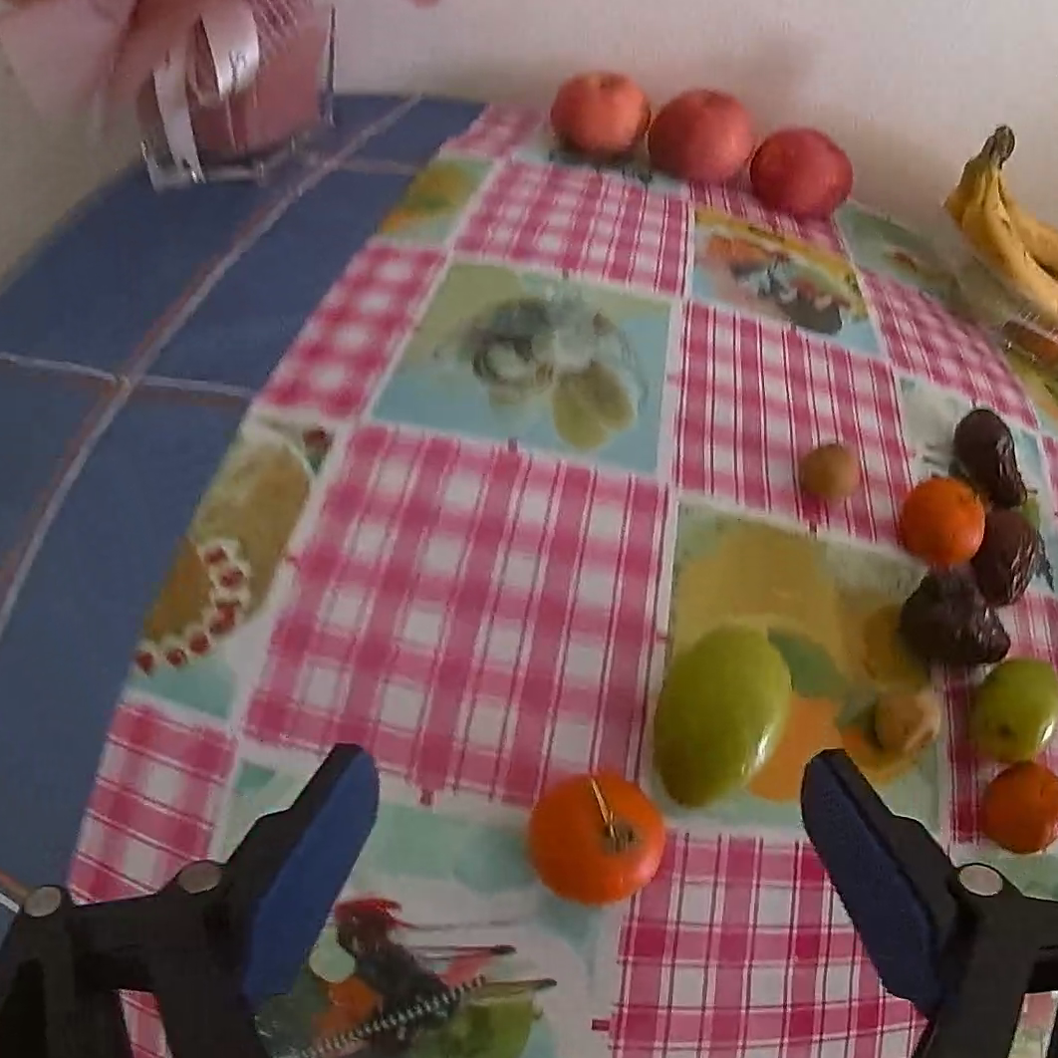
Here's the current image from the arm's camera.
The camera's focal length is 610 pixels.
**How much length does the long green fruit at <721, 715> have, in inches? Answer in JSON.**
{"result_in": 2.1}

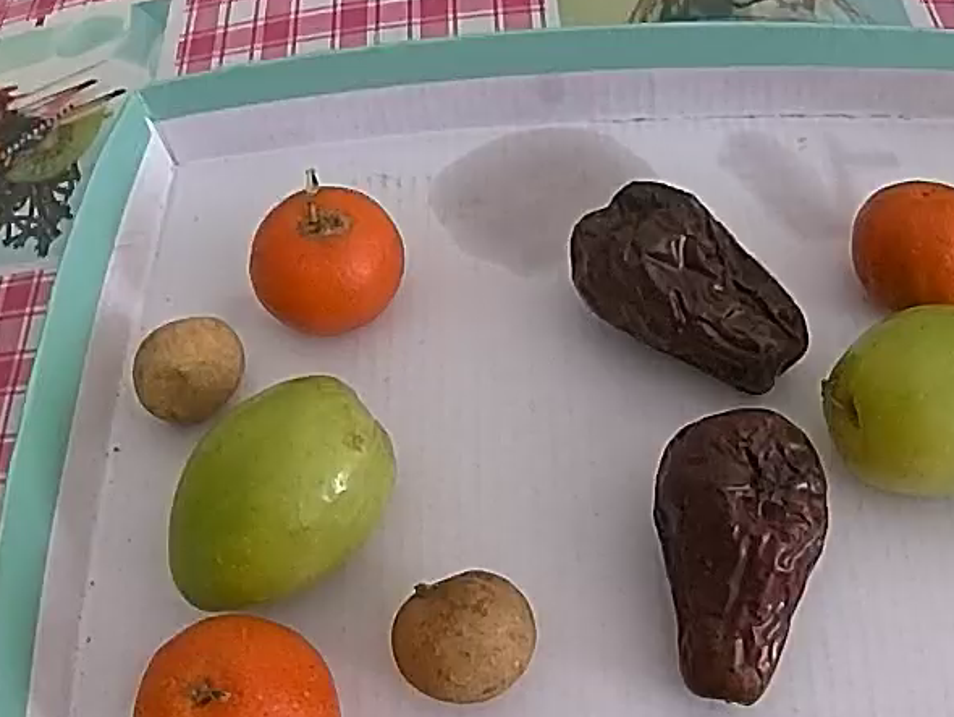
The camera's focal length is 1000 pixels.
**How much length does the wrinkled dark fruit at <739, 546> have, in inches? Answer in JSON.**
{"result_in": 2.0}

